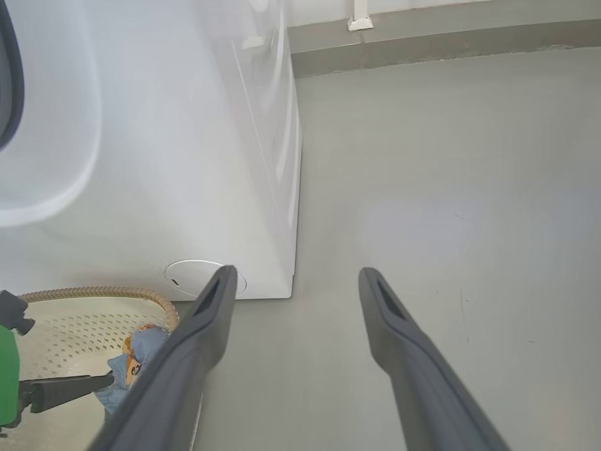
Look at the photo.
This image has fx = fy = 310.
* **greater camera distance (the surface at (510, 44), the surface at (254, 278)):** surface at (510, 44)
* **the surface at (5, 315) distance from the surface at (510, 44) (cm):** 109.8
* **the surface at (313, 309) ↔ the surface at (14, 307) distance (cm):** 32.1
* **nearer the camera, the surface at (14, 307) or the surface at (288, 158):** surface at (14, 307)
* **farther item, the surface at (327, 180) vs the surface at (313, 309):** surface at (327, 180)
